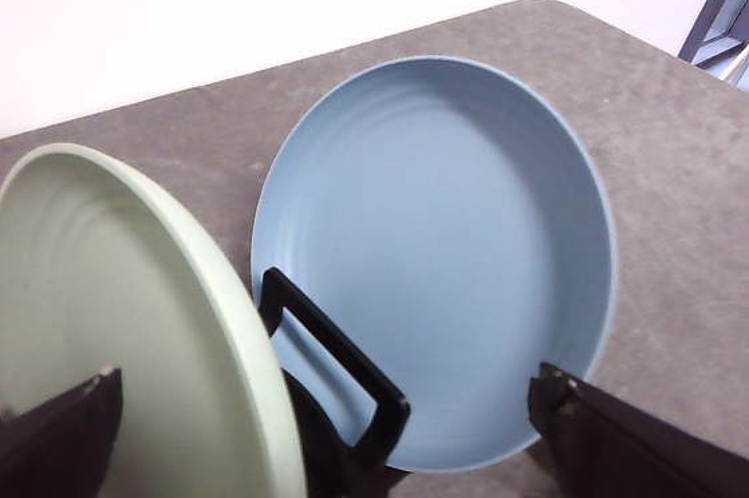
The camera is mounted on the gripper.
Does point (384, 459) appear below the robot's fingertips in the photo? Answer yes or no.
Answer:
Yes
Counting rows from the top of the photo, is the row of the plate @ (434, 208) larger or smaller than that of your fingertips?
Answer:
Smaller
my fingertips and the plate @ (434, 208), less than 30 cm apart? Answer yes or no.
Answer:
Yes
